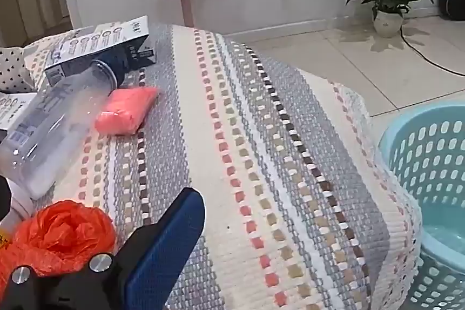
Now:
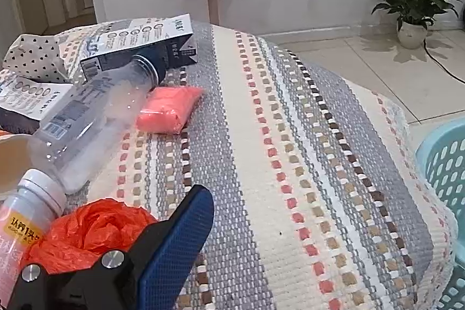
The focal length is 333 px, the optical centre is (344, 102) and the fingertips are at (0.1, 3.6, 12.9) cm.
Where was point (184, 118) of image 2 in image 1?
[139, 118]
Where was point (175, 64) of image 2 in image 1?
[134, 66]
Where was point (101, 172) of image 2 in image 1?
[65, 176]
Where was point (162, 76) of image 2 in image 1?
[122, 79]
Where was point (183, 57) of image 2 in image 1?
[141, 59]
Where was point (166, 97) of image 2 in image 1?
[123, 99]
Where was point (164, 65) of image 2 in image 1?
[123, 67]
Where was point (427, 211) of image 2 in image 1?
[384, 199]
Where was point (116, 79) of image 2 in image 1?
[76, 85]
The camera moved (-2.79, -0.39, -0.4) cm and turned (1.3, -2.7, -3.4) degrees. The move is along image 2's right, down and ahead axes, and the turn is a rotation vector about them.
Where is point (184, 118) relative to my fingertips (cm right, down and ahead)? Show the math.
Match in image 1: (139, 118)
Lens distortion: too large to triangulate
Estimated depth ≈ 24.4 cm
Right of the camera ≈ -12.8 cm
Down from the camera ≈ 1.3 cm
From the fingertips = (right, down, depth) − fingertips = (-12.8, 1.3, 24.4) − (0.1, 3.6, 12.9) = (-12.9, -2.3, 11.5) cm
Between the fingers? no
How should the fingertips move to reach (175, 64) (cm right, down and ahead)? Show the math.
Match in image 1: (134, 66)
Lens distortion: too large to triangulate
Estimated depth ≈ 31.2 cm
Right of the camera ≈ -17.6 cm
Down from the camera ≈ -3.9 cm
From the fingertips = (right, down, depth) − fingertips = (-17.6, -3.9, 31.2) − (0.1, 3.6, 12.9) = (-17.7, -7.5, 18.3) cm
Between the fingers? no
